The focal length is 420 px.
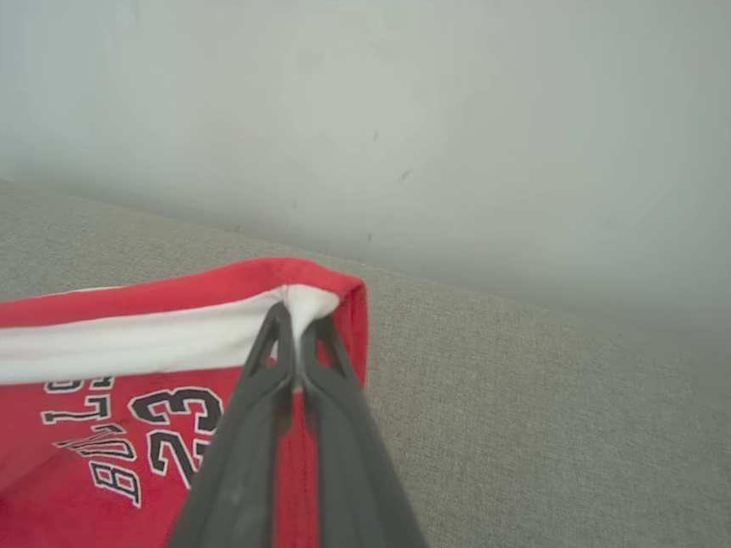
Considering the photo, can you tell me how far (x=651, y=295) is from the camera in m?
0.40

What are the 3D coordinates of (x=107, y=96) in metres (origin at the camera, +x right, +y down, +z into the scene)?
(-0.272, -0.188, 0.400)

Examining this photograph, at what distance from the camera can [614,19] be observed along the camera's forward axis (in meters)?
0.26

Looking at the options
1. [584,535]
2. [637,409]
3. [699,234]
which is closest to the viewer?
[584,535]

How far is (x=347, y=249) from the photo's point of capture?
0.47 m

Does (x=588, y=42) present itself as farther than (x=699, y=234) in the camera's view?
No

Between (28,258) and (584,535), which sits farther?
(28,258)

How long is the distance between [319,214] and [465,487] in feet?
0.98

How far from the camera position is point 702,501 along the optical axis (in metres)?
0.22

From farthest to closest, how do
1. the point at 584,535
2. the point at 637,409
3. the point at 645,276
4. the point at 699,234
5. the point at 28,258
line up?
the point at 645,276, the point at 699,234, the point at 28,258, the point at 637,409, the point at 584,535

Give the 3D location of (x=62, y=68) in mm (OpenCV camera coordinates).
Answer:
(-317, -217, 388)

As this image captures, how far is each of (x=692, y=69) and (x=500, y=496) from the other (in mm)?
273

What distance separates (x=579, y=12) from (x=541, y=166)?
4.24 inches

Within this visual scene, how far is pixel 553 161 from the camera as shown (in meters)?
0.33

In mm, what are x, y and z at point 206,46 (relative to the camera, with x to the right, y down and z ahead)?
(-135, -194, 334)

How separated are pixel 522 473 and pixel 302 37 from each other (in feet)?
1.06

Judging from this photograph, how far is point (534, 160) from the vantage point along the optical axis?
0.34m

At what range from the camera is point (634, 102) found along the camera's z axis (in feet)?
0.95

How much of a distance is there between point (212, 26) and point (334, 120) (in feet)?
0.41

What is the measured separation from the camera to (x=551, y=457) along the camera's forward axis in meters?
0.23

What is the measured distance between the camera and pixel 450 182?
0.37 m

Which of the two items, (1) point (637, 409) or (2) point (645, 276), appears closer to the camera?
(1) point (637, 409)

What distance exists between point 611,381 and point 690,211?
159mm
